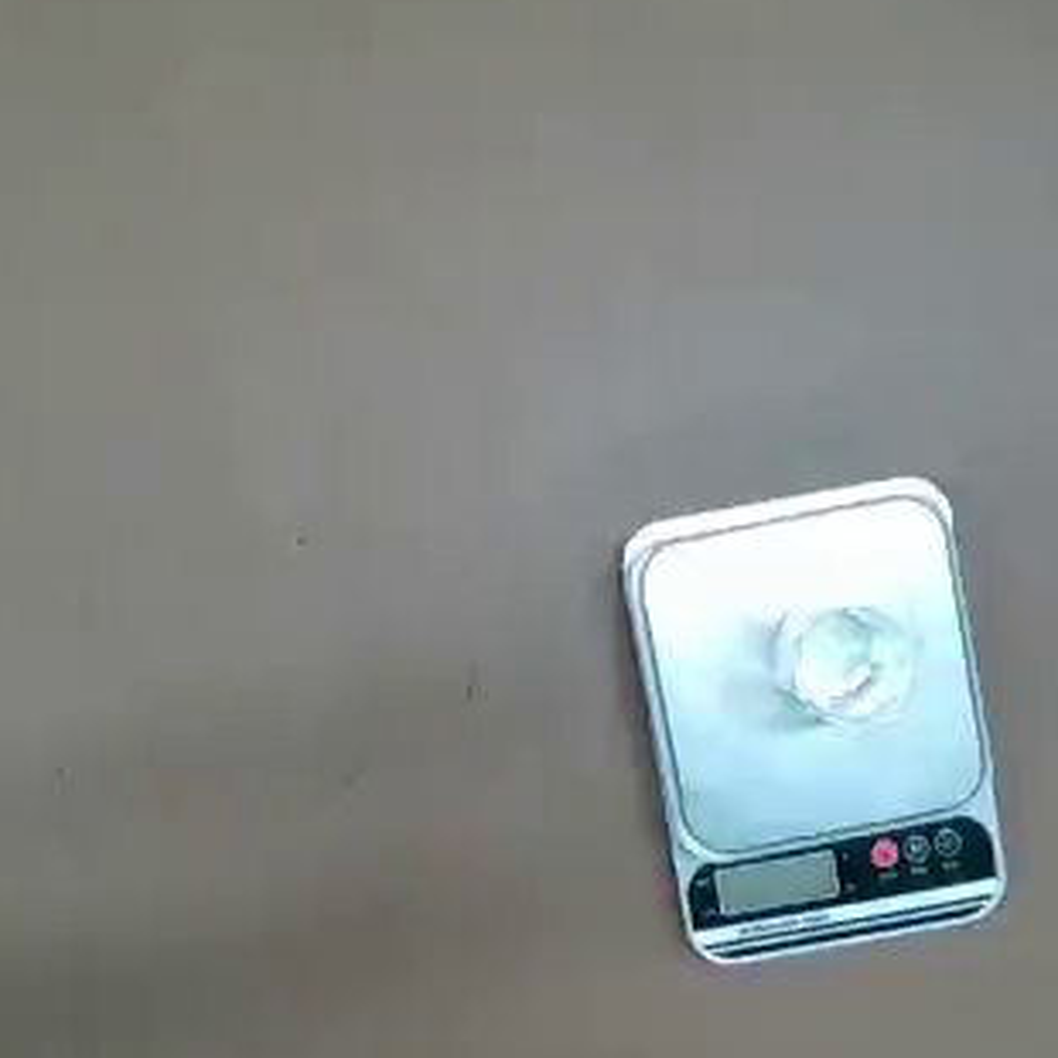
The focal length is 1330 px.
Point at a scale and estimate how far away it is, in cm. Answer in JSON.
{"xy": [803, 643], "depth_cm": 57.0}
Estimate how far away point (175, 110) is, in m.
0.586
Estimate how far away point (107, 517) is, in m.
0.601
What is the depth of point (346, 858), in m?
0.615
